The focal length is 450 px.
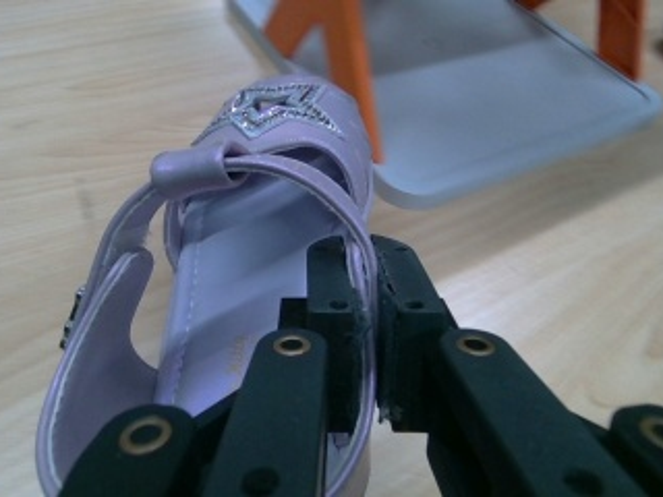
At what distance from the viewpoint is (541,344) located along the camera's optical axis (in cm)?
20.8

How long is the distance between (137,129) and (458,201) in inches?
7.37

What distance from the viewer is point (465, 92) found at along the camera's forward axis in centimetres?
30.5

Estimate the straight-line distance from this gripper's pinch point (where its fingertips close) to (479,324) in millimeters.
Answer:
118

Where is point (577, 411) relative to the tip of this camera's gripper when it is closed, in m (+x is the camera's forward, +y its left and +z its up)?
(0.078, -0.098, -0.061)

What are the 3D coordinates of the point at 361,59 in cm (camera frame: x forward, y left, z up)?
(22.5, -1.5, 9.5)

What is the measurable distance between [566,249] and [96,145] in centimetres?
26.1

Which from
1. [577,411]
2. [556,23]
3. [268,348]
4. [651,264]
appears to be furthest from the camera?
[556,23]

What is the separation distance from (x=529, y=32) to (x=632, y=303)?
246mm

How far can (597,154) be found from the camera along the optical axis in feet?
0.981

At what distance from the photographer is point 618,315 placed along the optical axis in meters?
0.224

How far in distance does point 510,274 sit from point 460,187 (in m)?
0.055

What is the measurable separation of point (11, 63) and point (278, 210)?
242 mm

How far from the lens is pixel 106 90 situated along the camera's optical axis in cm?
27.0

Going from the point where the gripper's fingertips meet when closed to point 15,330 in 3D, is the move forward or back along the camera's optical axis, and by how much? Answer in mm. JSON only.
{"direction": "forward", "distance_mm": 62}

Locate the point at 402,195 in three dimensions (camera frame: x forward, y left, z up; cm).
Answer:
(23.9, -3.7, 2.8)

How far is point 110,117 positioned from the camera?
0.841 feet

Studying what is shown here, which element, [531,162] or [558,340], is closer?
[558,340]

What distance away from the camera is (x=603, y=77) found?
1.119 feet

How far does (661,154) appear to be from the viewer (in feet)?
1.013

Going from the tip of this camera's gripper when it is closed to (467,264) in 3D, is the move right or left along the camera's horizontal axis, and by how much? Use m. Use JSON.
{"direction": "right", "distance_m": 0.064}

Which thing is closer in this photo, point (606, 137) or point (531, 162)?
point (531, 162)

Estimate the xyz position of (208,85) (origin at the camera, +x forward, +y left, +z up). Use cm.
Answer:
(28.5, 7.9, 10.5)

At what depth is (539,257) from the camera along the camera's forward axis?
9.40 inches

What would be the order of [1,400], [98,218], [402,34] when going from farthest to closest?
[402,34], [98,218], [1,400]

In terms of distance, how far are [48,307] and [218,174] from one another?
141mm
